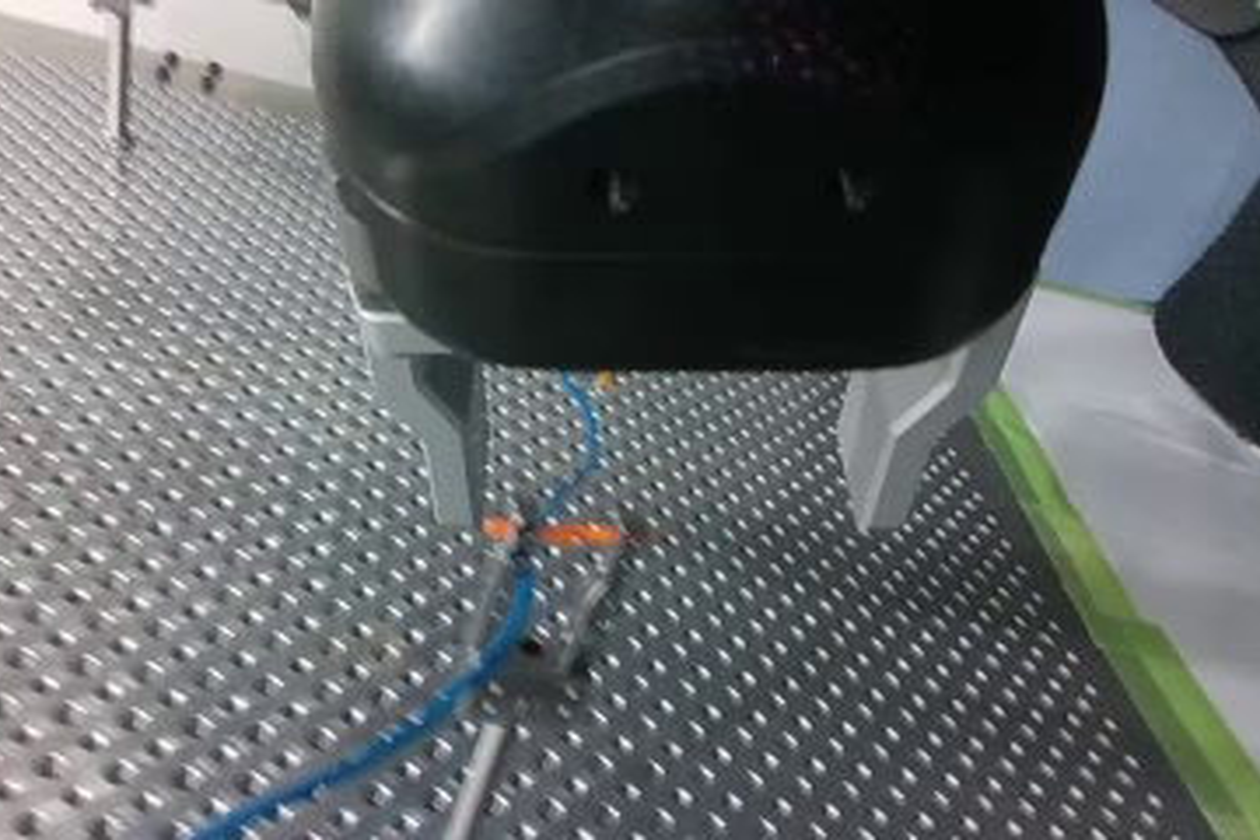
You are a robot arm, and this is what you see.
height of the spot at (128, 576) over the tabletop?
It's 0.0 cm up.
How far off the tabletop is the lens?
It's 31.2 cm up.
